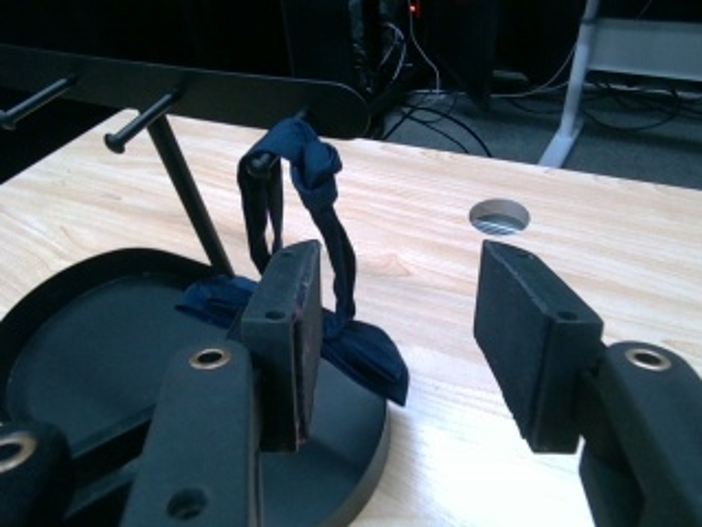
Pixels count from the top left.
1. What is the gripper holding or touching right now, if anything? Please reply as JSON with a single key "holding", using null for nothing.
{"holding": null}
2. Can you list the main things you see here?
Gripper jaws, black stand with pegs, dark blue fabric band, wooden table, cables
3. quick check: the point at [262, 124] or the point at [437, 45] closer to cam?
The point at [262, 124], by the look of it.
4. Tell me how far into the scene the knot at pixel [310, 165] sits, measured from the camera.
It's roughly 6.6 inches from the lens.
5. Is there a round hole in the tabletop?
Yes, there is.
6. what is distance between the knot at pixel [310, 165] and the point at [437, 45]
approx 73.3 inches
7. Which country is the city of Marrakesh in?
Morocco
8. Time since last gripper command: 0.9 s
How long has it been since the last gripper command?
It has been 0.9 seconds since the last gripper command.
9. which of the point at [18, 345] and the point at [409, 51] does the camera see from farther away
That's the point at [409, 51].
